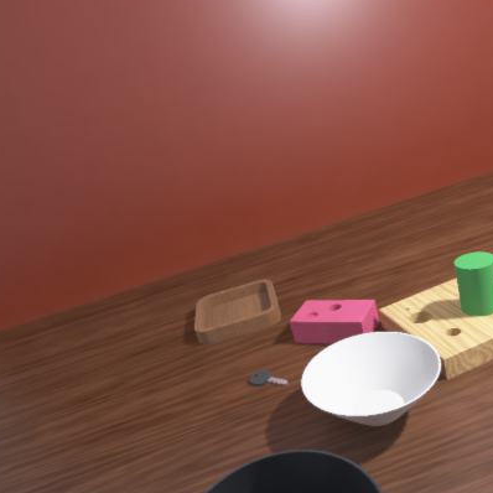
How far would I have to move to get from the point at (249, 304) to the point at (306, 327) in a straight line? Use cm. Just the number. 14.6
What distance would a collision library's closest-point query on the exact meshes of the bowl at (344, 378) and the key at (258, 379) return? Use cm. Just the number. 5.7
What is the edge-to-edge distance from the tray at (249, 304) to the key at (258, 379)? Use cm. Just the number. 9.1
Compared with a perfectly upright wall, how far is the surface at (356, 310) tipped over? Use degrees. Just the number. 90
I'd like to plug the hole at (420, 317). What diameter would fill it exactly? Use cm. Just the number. 2.2
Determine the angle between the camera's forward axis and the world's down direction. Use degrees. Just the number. 72
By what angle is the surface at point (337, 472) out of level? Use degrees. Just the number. 90
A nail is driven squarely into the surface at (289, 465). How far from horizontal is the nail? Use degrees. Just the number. 0
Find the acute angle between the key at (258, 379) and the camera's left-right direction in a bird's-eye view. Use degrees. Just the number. 40
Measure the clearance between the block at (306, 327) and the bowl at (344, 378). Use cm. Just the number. 4.8
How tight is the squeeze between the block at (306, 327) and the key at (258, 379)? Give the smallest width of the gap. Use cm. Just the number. 5.5
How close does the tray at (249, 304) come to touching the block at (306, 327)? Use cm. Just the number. 4.2
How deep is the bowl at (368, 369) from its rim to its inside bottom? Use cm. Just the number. 3.7
